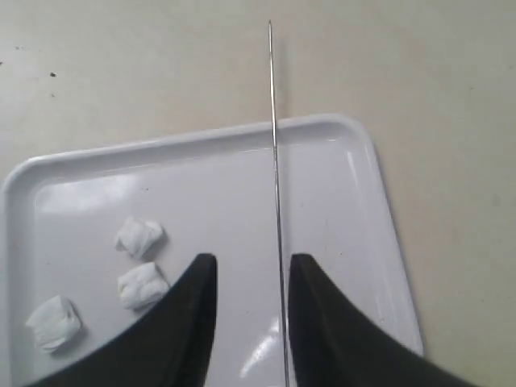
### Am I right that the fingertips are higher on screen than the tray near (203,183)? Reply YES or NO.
NO

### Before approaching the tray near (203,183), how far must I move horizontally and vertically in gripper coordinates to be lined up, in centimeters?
3.5 cm left, then 3.0 cm down

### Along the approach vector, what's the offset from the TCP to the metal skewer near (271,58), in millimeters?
210 mm

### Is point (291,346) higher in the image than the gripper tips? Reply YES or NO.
NO

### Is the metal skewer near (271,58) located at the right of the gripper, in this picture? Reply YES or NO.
YES

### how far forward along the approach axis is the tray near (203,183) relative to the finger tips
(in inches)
6.3 in

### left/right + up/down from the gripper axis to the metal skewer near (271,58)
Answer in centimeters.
1.4 cm right, then 5.1 cm up

